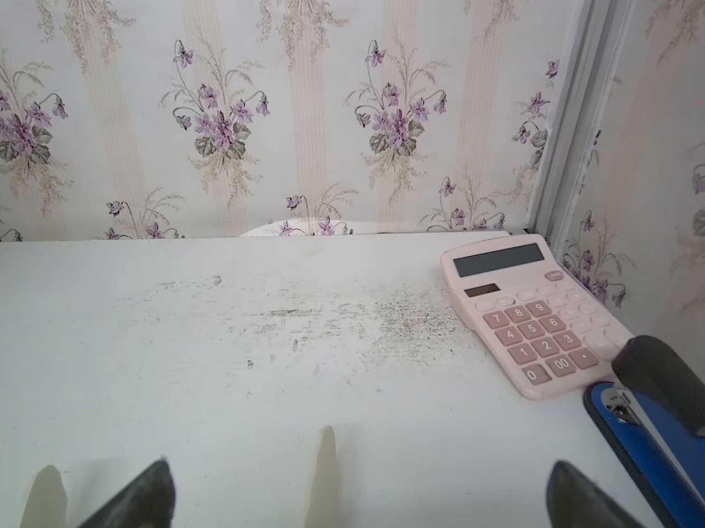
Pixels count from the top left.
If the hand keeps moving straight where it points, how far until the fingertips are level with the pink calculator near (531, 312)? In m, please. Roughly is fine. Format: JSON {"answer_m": 0.21}
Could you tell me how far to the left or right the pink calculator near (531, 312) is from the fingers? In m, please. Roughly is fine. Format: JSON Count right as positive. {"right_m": 0.15}
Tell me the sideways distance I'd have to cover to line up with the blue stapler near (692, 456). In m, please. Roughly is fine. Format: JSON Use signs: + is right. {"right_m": 0.18}
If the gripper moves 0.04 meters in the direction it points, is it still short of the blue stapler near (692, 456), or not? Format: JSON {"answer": true}
